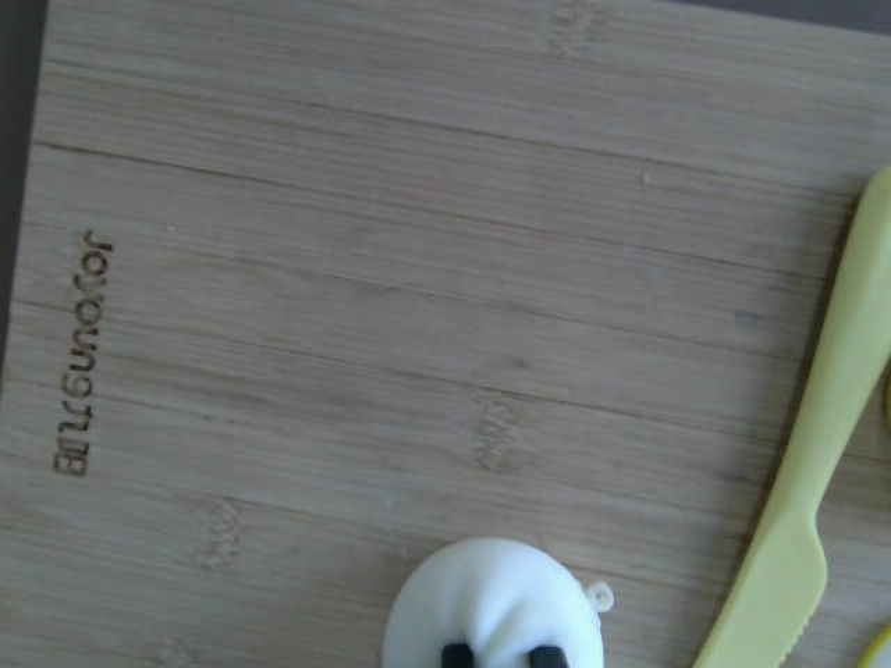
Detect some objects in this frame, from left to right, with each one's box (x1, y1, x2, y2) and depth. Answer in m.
1. wooden cutting board: [0, 0, 891, 668]; 0.179 m
2. yellow plastic knife: [695, 167, 891, 668]; 0.171 m

